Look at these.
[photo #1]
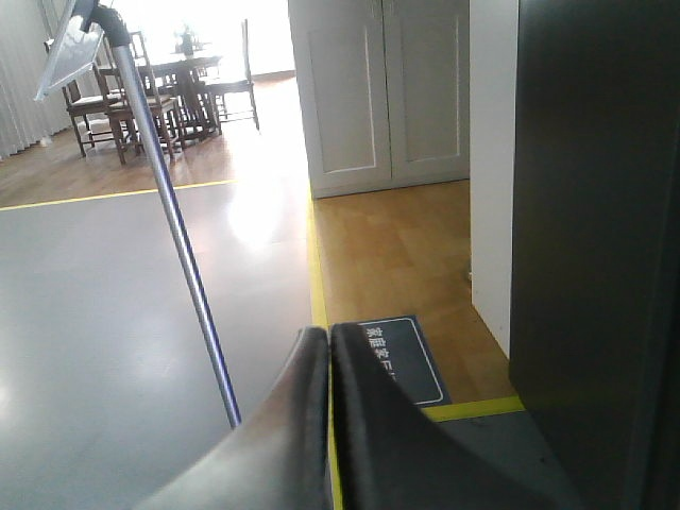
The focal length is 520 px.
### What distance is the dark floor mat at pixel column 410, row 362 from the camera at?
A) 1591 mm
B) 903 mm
A) 1591 mm

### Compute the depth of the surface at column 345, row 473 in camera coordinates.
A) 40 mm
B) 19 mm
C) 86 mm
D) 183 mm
C) 86 mm

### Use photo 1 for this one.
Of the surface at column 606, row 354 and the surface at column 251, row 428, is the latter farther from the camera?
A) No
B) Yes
A) No

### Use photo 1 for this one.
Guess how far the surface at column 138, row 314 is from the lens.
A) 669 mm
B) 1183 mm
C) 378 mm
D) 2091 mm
D) 2091 mm

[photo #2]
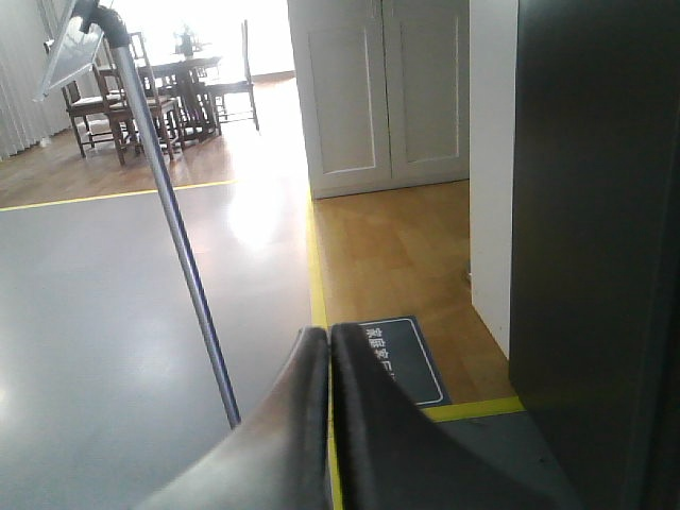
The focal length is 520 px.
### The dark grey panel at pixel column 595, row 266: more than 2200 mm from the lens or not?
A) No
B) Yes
A) No

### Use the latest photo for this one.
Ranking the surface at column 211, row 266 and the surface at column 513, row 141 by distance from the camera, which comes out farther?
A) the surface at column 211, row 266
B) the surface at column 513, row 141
A) the surface at column 211, row 266

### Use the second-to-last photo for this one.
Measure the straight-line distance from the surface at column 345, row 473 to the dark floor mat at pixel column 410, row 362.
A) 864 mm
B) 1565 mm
B) 1565 mm

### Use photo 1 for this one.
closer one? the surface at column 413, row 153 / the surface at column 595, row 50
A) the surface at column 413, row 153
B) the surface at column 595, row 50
B) the surface at column 595, row 50

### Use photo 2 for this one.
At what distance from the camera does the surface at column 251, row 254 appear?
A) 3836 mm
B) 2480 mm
B) 2480 mm

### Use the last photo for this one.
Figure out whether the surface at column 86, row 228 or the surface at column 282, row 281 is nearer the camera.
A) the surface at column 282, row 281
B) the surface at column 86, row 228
A) the surface at column 282, row 281

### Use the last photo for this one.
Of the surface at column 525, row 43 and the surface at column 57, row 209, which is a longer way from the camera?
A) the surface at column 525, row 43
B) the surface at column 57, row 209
B) the surface at column 57, row 209

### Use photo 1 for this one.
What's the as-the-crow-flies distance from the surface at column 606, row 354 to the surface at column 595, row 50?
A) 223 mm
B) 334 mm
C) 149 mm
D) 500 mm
D) 500 mm

